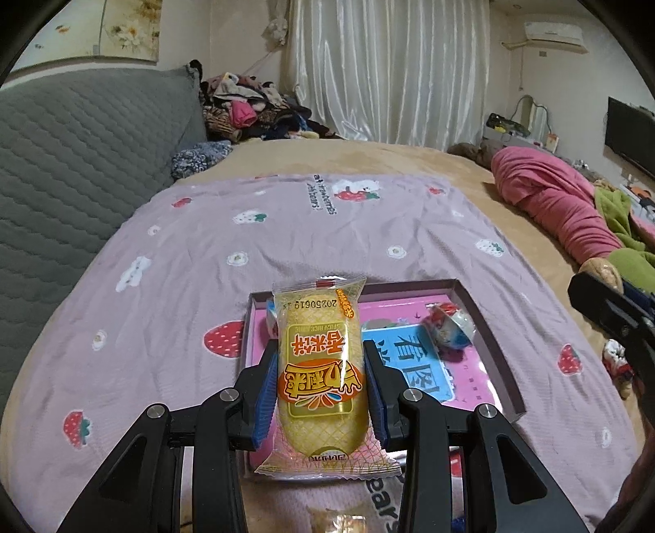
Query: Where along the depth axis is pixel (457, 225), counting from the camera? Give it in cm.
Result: 52.0
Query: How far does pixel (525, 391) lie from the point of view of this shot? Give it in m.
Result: 0.227
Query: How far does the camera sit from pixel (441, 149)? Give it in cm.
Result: 232.8
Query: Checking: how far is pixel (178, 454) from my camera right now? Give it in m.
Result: 0.060
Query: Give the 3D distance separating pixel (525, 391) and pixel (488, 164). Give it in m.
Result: 1.417
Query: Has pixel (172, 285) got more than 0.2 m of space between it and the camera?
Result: Yes.
